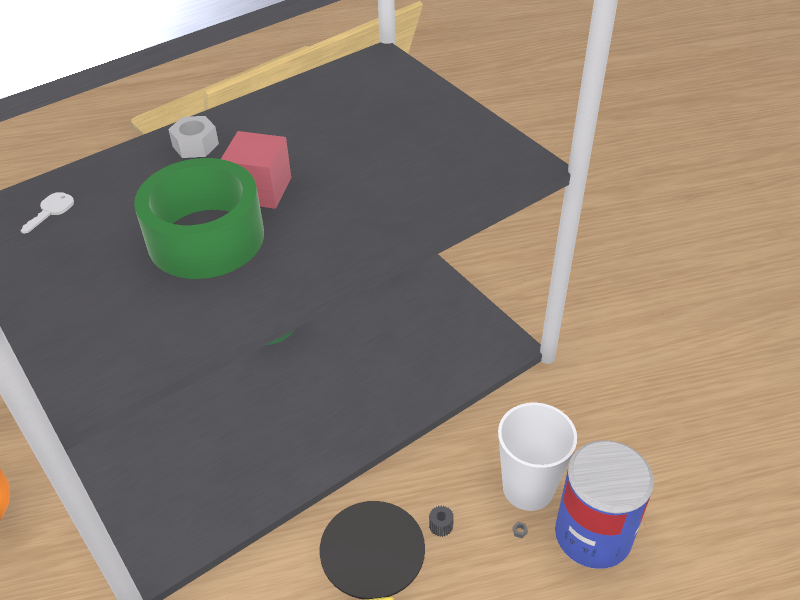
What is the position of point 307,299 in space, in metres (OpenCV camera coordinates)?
(-0.074, 0.000, 0.689)

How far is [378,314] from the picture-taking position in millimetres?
1025

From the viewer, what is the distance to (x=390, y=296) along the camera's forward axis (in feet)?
3.431

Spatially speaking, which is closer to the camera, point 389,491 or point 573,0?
point 389,491

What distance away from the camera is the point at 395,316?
1.023 metres

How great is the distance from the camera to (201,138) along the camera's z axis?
808mm

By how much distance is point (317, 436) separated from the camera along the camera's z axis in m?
0.906

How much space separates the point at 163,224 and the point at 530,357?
1.517 ft

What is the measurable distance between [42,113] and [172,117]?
0.708ft

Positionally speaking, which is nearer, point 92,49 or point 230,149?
point 92,49

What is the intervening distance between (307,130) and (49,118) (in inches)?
26.76

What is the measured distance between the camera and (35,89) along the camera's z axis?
0.441 m

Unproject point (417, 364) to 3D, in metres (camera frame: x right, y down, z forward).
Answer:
(0.020, 0.073, 0.971)

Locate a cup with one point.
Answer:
(537, 445)

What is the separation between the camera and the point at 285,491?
0.861 m

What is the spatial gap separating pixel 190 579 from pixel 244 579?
50 mm

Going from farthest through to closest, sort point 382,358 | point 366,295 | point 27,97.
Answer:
point 366,295 > point 382,358 > point 27,97

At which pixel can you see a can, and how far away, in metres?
[603, 503], 0.735 metres

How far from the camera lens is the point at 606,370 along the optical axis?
0.976 meters
